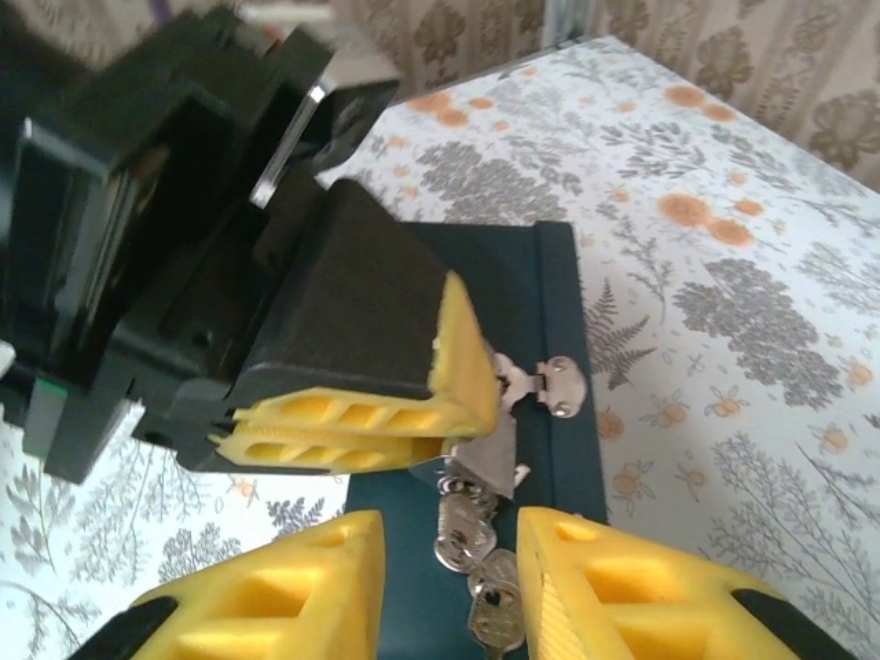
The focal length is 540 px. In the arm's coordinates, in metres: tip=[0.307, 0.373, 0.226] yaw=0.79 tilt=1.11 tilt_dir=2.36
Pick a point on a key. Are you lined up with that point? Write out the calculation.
Key: pixel (490, 624)
Spot straight below the gripper: (452, 605)
Error right in the image ≈ 0.008 m
Error up in the image ≈ -0.006 m
Image right, in the arm's axes = (cos(yaw), sin(yaw)) = (cos(0.79), sin(0.79)) = (0.704, 0.710)
Image up, in the arm's axes = (-sin(yaw), cos(yaw)) = (-0.710, 0.704)
Move = error right * image right + error up * image up = 0.008 * (0.704, 0.710) + (-0.006) * (-0.710, 0.704) = (0.010, 0.001) m
Target = tip + move = (0.307, 0.373) + (0.010, 0.001) = (0.317, 0.374) m
Distance to move = sqrt(0.010^2 + 0.001^2) = 0.010 m
Lined up (within 0.02 m)? 0.010 < 0.02, so yes
